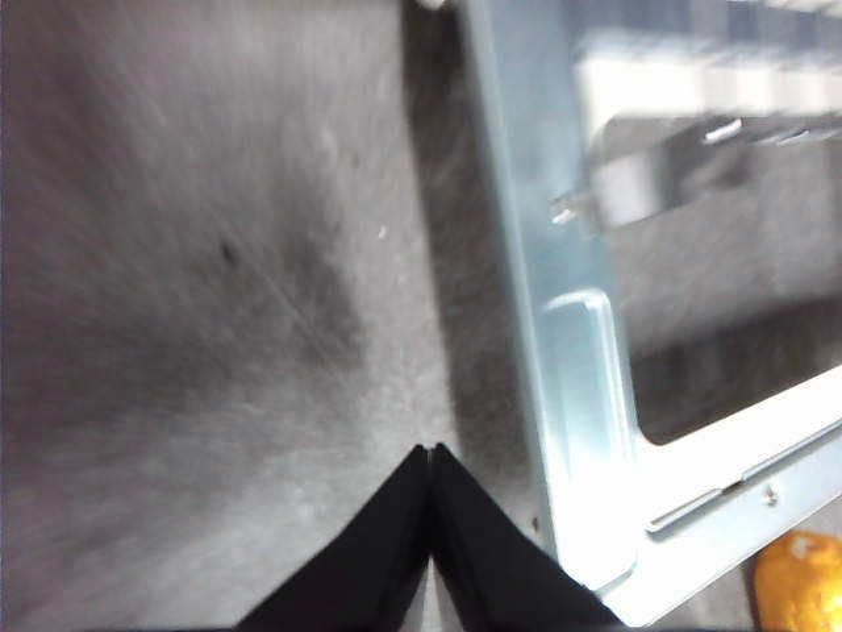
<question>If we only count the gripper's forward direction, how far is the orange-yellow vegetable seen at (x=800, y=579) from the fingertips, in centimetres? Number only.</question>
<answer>7.5</answer>
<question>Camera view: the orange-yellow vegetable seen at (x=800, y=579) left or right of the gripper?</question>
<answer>right</answer>
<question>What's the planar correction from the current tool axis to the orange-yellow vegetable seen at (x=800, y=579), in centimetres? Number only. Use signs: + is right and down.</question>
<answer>(14.1, 10.5)</answer>
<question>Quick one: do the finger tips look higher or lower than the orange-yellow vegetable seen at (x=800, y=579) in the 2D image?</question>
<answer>higher</answer>
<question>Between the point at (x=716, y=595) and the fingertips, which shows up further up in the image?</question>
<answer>the fingertips</answer>
